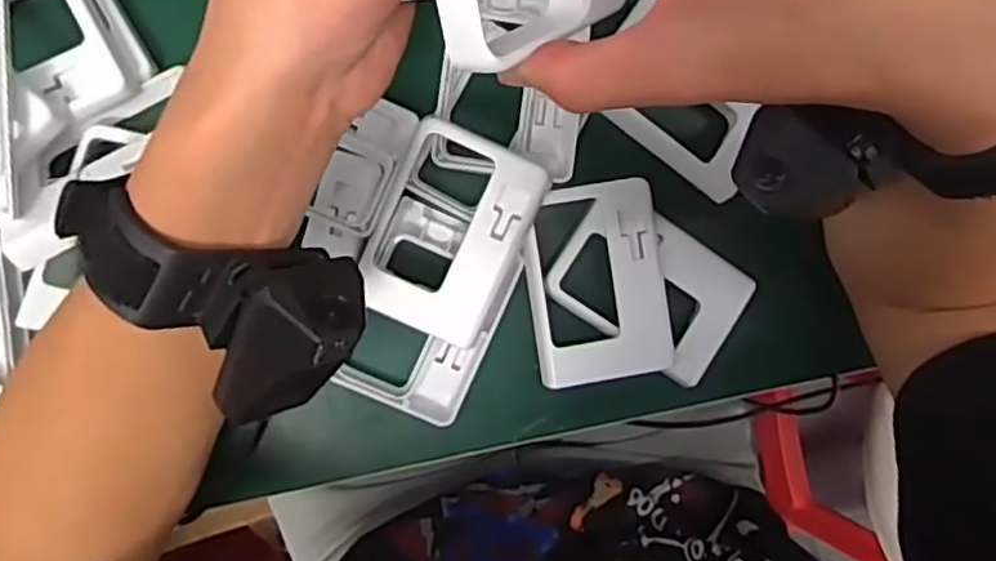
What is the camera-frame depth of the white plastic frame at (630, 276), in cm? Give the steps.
Edge pixels: (581, 186), (610, 380)
True span across the line of sight ~ 9.5 cm
Apparent span = sqrt((610 - 581)**2 + (380 - 186)**2) = 196 px
Focal length ~ 790 px
Distance from the camera = focal length * true span / apparent span = 790 * 9.5 / 196 = 38.3 cm
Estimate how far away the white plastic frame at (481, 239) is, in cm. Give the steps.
Edge pixels: (491, 141), (406, 325)
True span across the line of sight ~ 9.3 cm
Apparent span = sqrt((491 - 406)**2 + (325 - 141)**2) = 203 px
Distance from the camera = focal length * true span / apparent span = 790 * 9.3 / 203 = 36.2 cm
